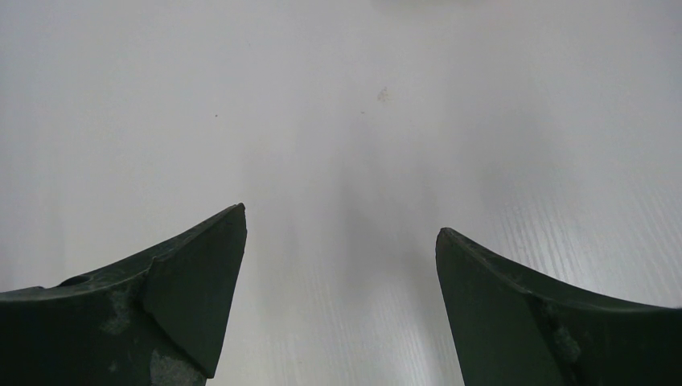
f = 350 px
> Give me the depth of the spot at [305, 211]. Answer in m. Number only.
0.284
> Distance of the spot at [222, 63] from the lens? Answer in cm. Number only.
34.1
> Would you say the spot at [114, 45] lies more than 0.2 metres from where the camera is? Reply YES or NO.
YES
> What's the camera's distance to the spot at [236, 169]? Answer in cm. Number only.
31.3
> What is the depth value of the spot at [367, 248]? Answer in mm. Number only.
263
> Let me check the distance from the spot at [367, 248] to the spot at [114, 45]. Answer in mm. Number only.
378
